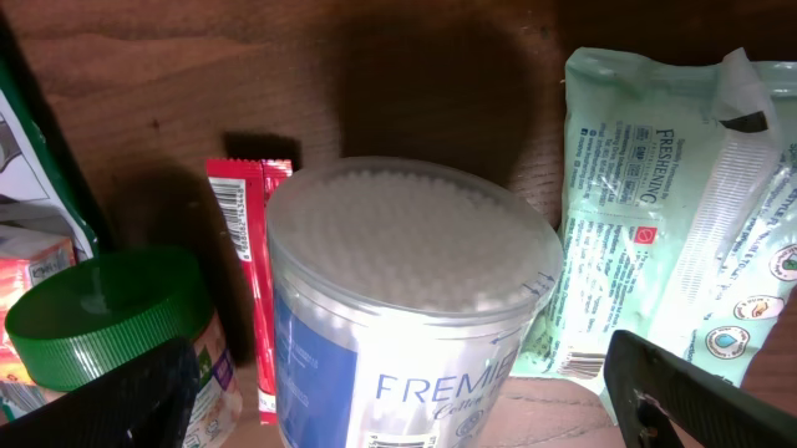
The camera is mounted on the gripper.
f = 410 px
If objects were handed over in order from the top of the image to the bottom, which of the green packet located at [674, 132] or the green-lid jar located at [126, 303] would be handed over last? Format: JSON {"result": "the green-lid jar"}
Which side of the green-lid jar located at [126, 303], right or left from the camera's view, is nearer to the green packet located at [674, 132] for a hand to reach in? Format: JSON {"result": "right"}
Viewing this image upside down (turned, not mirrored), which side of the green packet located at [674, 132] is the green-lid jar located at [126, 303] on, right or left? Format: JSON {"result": "right"}
